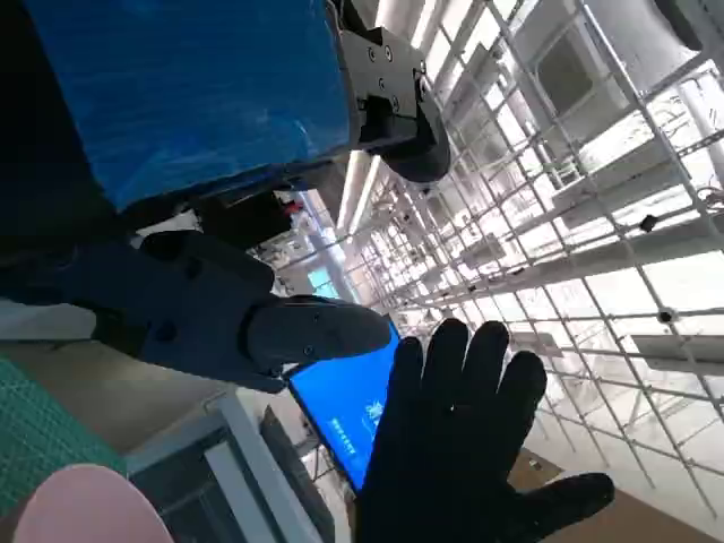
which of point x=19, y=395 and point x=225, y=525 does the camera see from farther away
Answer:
point x=225, y=525
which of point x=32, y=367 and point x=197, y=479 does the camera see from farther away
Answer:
point x=32, y=367
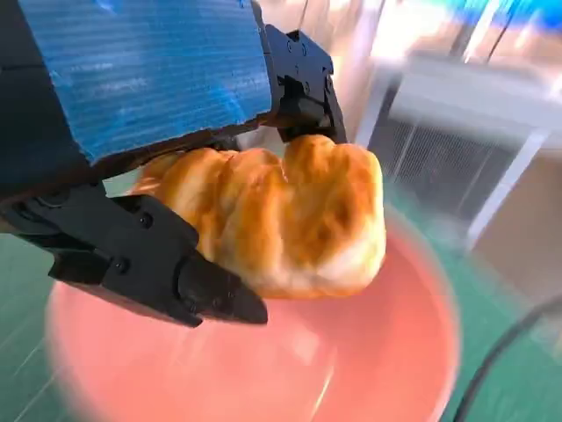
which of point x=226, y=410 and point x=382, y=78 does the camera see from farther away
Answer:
point x=382, y=78
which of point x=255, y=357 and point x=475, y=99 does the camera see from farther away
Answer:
point x=475, y=99
